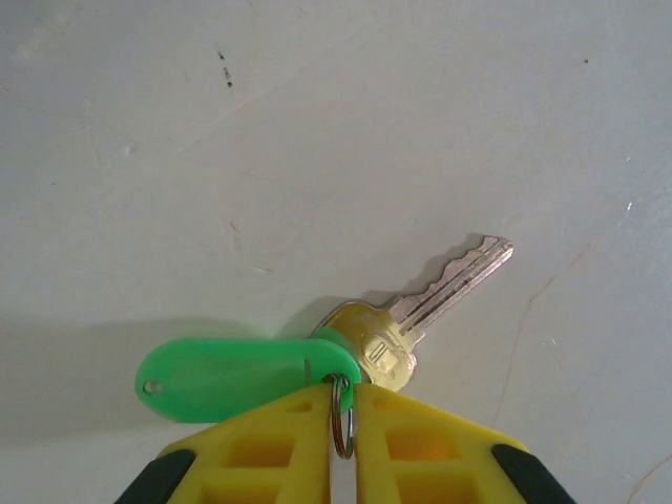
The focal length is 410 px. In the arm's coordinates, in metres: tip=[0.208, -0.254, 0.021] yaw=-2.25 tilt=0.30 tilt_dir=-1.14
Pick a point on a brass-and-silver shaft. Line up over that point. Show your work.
Brass-and-silver shaft: at (446, 288)
Where the gripper would land: (343, 405)
Error right in the picture ≈ 0.025 m
Error up in the picture ≈ 0.025 m
Picture right, in the arm's axes = (cos(yaw), sin(yaw)) = (cos(-2.25), sin(-2.25)) = (-0.628, -0.778)
Picture up, in the arm's axes = (-sin(yaw), cos(yaw)) = (0.778, -0.628)
Move = error right × picture right + error up × picture up = 0.025 × (-0.628, -0.778) + 0.025 × (0.778, -0.628) = (0.004, -0.035) m
Target = tip + move = (0.208, -0.254) + (0.004, -0.035) = (0.212, -0.289) m
Distance to move = √(0.004² + (-0.035)²) = 0.035 m
Already lined up (within 0.02 m)? 0.035 ≥ 0.02, so no
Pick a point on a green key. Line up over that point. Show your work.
Green key: at (242, 377)
Where the gripper would land: (343, 405)
Error right in the picture ≈ -0.022 m
Error up in the picture ≈ 0.008 m
Picture right, in the arm's axes = (cos(yaw), sin(yaw)) = (cos(-2.25), sin(-2.25)) = (-0.628, -0.778)
Picture up, in the arm's axes = (-sin(yaw), cos(yaw)) = (0.778, -0.628)
Move = error right × picture right + error up × picture up = -0.022 × (-0.628, -0.778) + 0.008 × (0.778, -0.628) = (0.020, 0.012) m
Target = tip + move = (0.208, -0.254) + (0.020, 0.012) = (0.228, -0.242) m
Distance to move = √(0.020² + 0.012²) = 0.023 m
Already lined up (within 0.02 m)? 0.023 ≥ 0.02, so no
